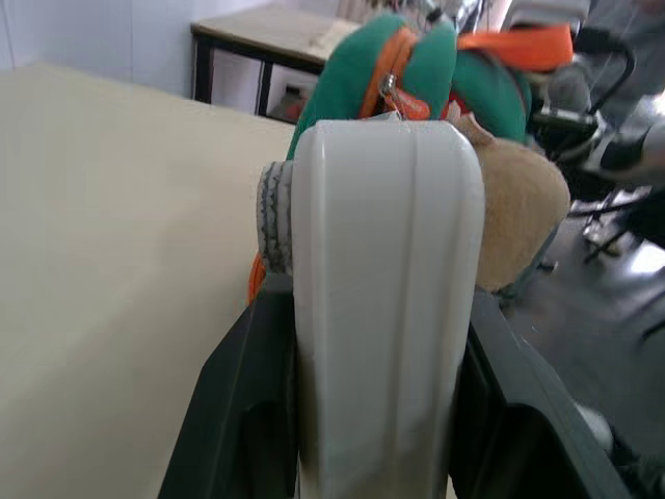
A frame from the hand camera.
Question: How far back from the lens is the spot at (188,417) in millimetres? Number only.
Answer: 56

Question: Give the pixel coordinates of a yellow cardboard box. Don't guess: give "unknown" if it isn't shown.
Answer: unknown

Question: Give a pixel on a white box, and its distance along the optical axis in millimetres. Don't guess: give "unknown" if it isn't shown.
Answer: (384,291), 59 millimetres

